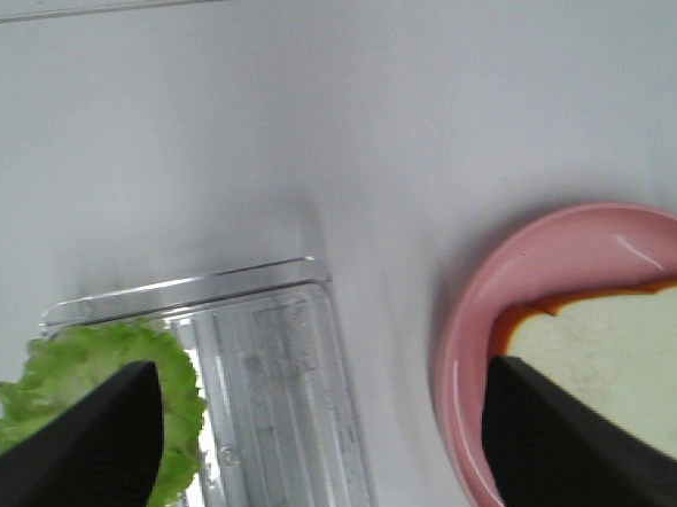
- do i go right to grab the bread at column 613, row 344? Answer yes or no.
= yes
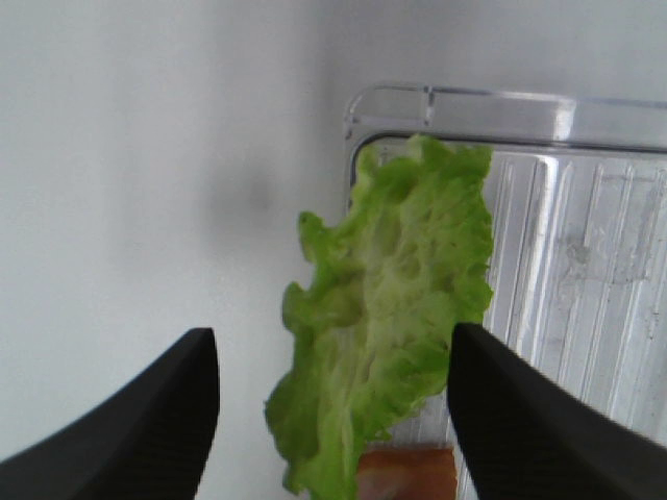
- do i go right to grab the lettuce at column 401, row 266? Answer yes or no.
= yes
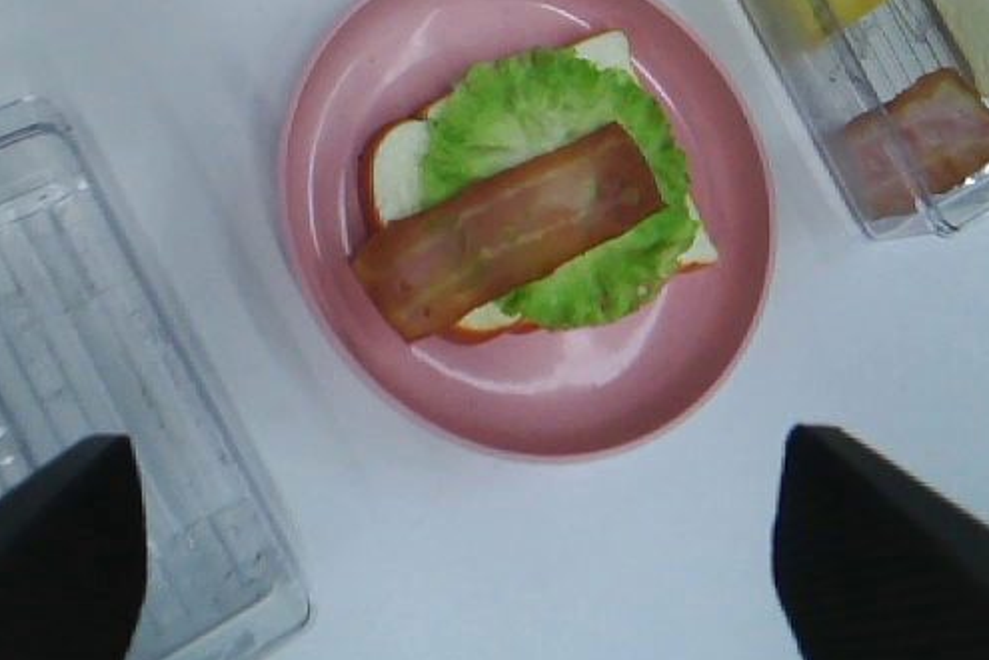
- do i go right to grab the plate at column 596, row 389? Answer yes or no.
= yes
